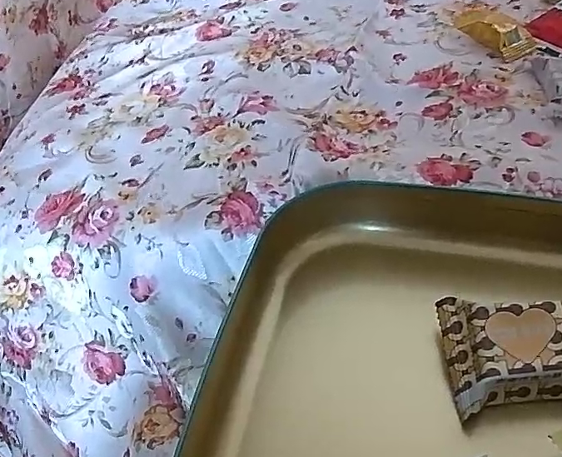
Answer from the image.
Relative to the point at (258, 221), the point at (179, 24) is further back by 17 centimeters.
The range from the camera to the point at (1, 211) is 34 centimeters.
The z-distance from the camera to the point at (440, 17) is 40 centimeters.
